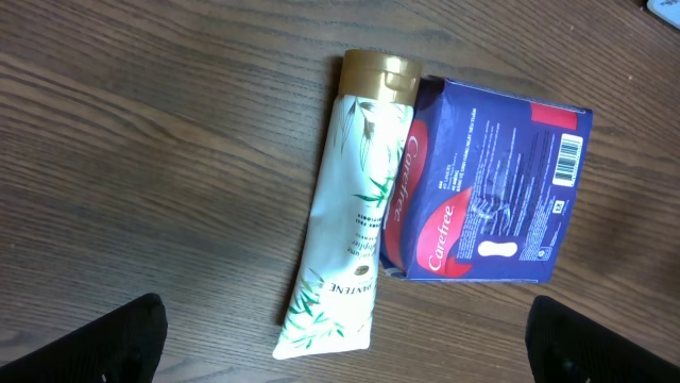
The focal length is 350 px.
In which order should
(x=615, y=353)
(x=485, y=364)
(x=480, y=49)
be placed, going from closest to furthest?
1. (x=615, y=353)
2. (x=480, y=49)
3. (x=485, y=364)

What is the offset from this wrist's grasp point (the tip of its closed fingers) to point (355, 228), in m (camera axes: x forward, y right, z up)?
(0.112, 0.009, 0.013)

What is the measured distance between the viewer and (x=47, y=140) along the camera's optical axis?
19.8 cm

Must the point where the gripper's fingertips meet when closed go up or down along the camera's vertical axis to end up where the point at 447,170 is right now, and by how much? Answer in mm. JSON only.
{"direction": "up", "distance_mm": 47}

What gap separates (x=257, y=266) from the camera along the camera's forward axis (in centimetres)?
24.3

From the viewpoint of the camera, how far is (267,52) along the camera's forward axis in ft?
0.710

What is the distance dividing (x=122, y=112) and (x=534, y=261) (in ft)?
0.916

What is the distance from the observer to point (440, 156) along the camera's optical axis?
197 mm

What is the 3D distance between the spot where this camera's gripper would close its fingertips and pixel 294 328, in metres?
0.150

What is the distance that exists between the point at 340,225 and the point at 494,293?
0.173 m

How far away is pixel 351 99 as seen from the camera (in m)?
0.193

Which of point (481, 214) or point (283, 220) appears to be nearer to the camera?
point (481, 214)

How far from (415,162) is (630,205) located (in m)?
0.254

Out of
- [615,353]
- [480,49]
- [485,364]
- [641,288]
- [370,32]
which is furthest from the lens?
[641,288]

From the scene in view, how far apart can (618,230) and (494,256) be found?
0.189 meters

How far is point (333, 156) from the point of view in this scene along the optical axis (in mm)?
207

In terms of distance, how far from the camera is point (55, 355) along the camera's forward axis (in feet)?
0.203

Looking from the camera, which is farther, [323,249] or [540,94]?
[540,94]

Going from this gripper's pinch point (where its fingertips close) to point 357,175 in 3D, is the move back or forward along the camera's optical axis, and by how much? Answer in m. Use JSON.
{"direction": "forward", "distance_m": 0.104}

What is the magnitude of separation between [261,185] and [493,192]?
0.148 meters

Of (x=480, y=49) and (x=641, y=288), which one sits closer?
(x=480, y=49)

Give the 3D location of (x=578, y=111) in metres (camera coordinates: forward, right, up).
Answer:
(0.223, 0.154, 0.053)

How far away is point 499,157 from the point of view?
205mm

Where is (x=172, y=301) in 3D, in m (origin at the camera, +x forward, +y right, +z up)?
(0.234, -0.115, -0.074)

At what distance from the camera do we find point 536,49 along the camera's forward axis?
0.261 meters

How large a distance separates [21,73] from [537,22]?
0.336 meters

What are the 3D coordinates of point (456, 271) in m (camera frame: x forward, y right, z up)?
(0.216, 0.072, -0.049)
